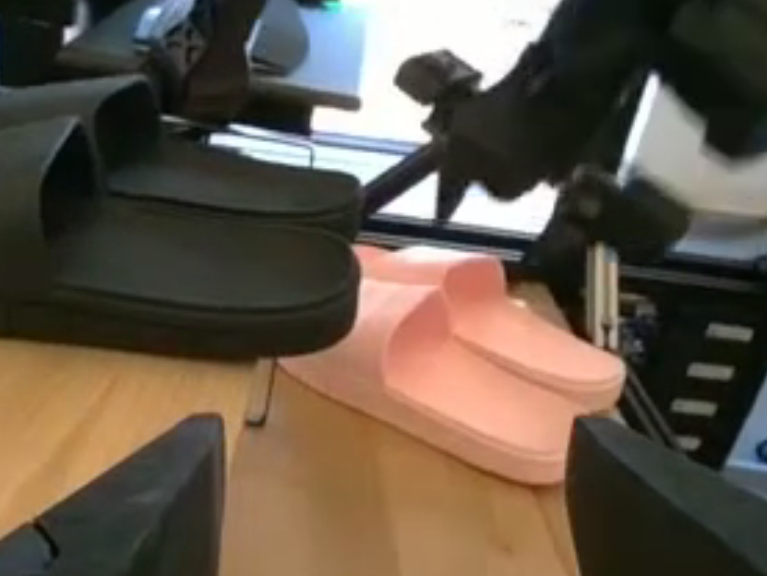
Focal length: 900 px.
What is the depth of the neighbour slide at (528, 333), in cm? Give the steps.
Actual size ≈ 19.1 cm
Opposite edges: (404, 249), (619, 396)
Size in the image = √((619 − 404)² + (396 − 249)²) = 260 px
Depth = focal length × actual size ÷ size in the image = 900 × 19.1 ÷ 260 = 66.1 cm
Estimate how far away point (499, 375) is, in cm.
62.9
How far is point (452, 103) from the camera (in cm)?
51.0
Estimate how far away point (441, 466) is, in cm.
56.5
